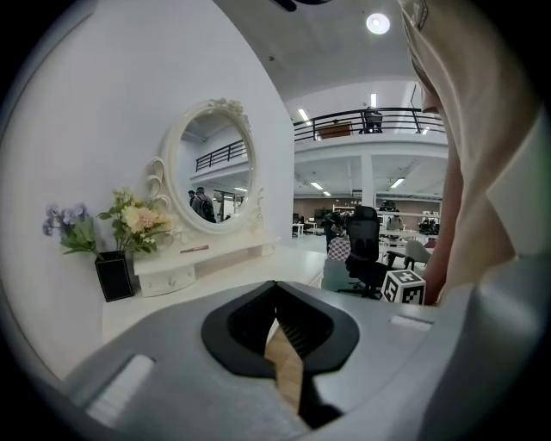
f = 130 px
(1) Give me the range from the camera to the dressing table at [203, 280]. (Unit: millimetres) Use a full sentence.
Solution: Seen from the camera, the dressing table at [203, 280] lies at a depth of 414 mm.
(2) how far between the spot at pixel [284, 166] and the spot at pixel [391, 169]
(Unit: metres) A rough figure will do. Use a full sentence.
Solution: The spot at pixel [284, 166] and the spot at pixel [391, 169] sit about 3.95 m from each other.
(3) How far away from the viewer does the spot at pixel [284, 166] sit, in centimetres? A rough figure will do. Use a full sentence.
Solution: The depth of the spot at pixel [284, 166] is 120 cm.
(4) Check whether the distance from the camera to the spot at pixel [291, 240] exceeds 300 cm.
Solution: No
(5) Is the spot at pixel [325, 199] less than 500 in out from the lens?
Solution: Yes
